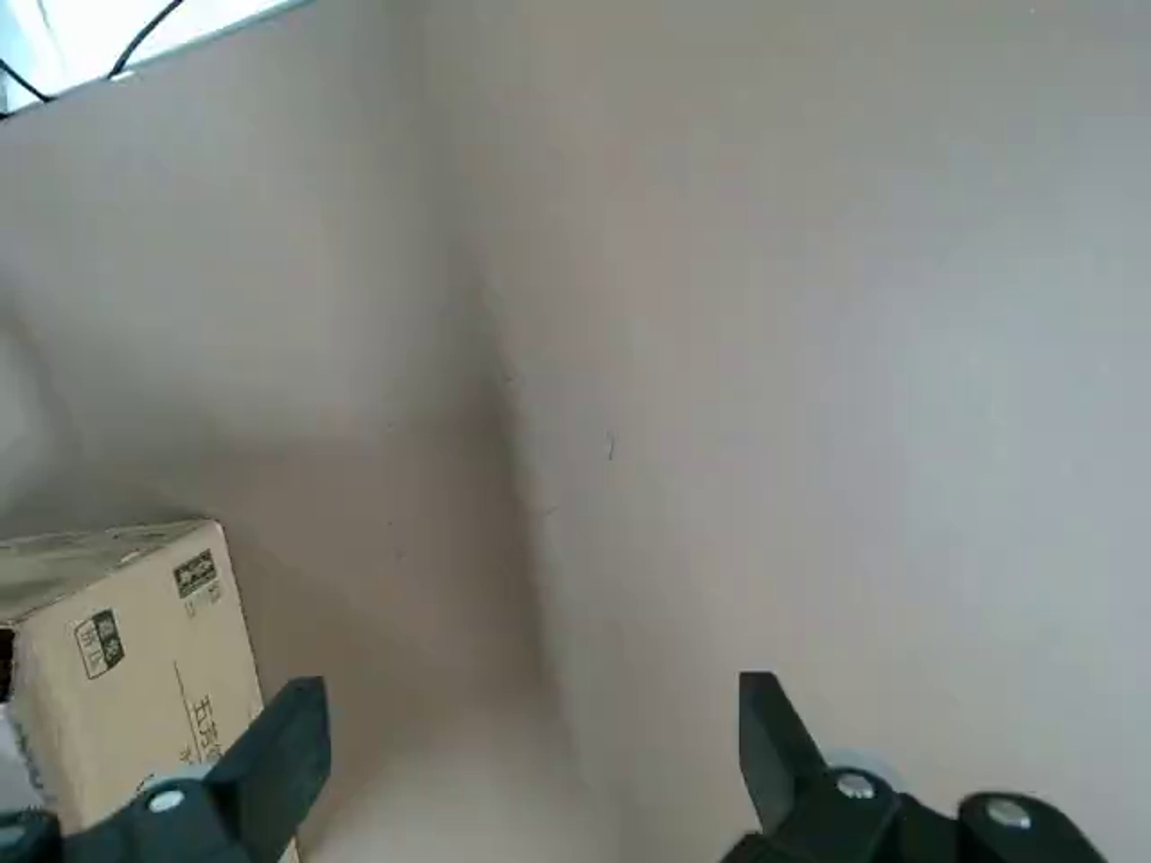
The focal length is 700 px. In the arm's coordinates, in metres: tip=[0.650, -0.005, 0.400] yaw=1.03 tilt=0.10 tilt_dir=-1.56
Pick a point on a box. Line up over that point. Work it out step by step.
Box: pixel (130, 687)
Spot straight below the gripper: (609, 422)
Error right in the picture: about -0.315 m
Error up in the picture: about -0.161 m
Picture right, in the arm's axes = (cos(yaw), sin(yaw)) = (cos(1.03), sin(1.03)) = (0.515, 0.857)
Picture up, in the arm's axes = (-sin(yaw), cos(yaw)) = (-0.857, 0.515)
Move = error right * picture right + error up * picture up = -0.315 * (0.515, 0.857) + (-0.161) * (-0.857, 0.515) = (-0.024, -0.353) m
Target = tip + move = (0.650, -0.005) + (-0.024, -0.353) = (0.626, -0.358) m
Length of the move = sqrt((-0.024)^2 + (-0.353)^2) = 0.354 m
Lined up to begin with (within 0.02 m)? 0.354 >= 0.02, so no
